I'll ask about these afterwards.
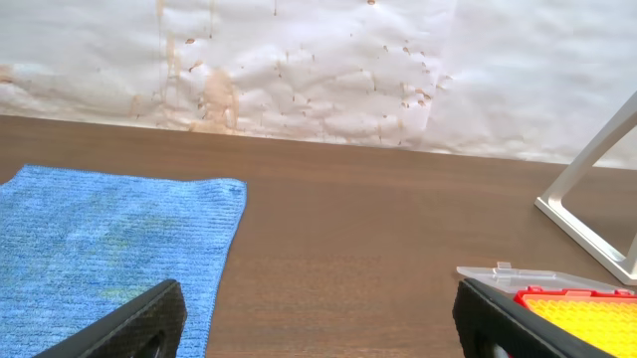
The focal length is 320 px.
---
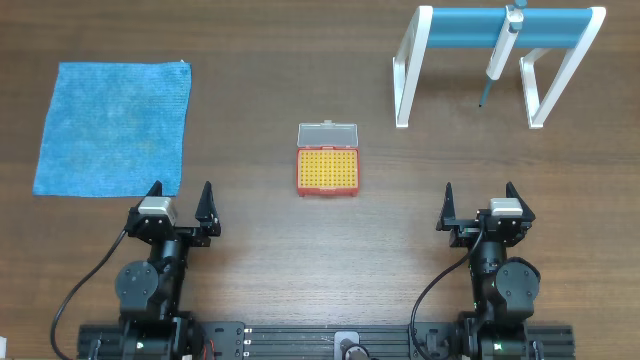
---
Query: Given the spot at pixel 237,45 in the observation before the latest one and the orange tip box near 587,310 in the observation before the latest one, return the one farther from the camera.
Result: spot at pixel 237,45 in the observation before the latest one
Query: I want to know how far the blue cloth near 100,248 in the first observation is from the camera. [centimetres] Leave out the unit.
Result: 32.1
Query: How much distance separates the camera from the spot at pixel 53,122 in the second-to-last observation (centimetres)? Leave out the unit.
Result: 55.9
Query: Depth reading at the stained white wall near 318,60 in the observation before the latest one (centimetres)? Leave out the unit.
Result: 55.5
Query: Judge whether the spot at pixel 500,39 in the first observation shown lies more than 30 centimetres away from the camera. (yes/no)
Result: Yes
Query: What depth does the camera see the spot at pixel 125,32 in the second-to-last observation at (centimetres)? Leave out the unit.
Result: 51.4
